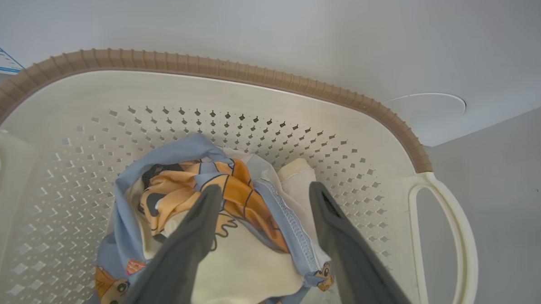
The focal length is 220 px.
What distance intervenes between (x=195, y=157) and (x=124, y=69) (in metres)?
0.08

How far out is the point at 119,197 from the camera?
16.2cm

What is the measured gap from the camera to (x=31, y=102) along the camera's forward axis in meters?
0.11

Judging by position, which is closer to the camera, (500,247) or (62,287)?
(62,287)

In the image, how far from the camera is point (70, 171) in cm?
15.0

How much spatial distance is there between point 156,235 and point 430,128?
0.33m

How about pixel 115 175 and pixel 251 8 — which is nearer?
pixel 251 8

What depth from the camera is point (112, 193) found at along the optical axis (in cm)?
18.4

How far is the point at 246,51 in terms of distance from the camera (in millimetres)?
166

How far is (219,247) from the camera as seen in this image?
0.14 m

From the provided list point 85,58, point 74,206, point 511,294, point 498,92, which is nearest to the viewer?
point 85,58

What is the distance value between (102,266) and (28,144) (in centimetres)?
11.8

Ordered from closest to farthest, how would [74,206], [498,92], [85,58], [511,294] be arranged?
[85,58] < [74,206] < [498,92] < [511,294]

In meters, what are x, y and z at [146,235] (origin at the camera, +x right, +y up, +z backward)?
(-0.091, -0.062, -0.163)

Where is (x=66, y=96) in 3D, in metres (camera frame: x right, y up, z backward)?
(-0.120, 0.033, -0.127)

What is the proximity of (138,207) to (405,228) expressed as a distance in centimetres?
20.4

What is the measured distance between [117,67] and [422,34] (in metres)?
0.19

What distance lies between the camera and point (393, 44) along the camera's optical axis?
0.504 ft

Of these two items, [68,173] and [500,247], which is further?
[500,247]

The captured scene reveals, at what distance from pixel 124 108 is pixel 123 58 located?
4.0 centimetres

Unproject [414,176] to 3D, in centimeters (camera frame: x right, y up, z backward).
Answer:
(10.8, -1.8, -16.6)

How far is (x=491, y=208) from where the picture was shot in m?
0.35

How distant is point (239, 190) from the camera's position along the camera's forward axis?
0.542 feet
